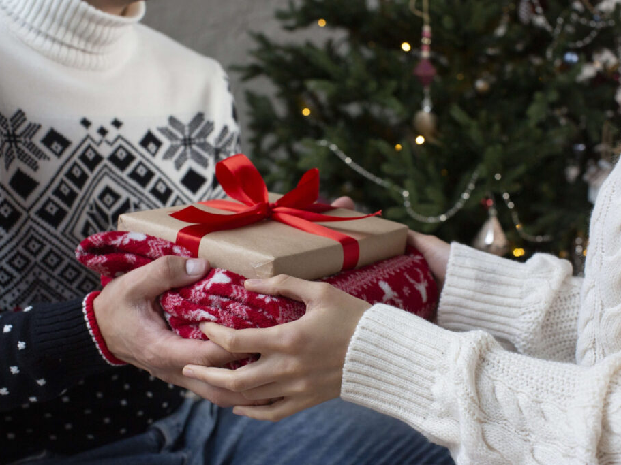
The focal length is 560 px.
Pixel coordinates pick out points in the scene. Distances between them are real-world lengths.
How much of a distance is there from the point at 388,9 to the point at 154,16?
106cm

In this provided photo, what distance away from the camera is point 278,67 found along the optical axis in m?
1.67

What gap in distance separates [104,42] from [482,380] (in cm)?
74

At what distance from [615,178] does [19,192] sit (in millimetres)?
754

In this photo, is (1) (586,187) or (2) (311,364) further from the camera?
(1) (586,187)

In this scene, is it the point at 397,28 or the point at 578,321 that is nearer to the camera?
the point at 578,321

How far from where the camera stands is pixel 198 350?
57 centimetres

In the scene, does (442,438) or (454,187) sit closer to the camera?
(442,438)

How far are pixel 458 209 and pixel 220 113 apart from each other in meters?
0.75

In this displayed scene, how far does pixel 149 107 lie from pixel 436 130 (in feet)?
2.79

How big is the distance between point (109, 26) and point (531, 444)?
0.81 m

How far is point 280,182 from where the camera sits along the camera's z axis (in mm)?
2042

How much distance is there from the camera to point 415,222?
4.96 feet

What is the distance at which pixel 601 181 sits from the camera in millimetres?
1612

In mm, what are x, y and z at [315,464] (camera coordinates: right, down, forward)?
(8, 320, 777)

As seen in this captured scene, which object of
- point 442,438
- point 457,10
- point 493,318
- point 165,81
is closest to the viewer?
point 442,438

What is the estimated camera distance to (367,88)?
1475 millimetres

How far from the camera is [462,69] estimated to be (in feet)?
5.12

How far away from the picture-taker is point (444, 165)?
155cm

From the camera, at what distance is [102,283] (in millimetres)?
714

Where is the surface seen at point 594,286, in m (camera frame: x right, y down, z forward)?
(0.30, 0.06, 0.59)

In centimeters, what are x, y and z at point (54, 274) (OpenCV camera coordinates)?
(-38, 6, 85)

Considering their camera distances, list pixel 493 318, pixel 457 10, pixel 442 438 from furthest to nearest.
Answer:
pixel 457 10 → pixel 493 318 → pixel 442 438
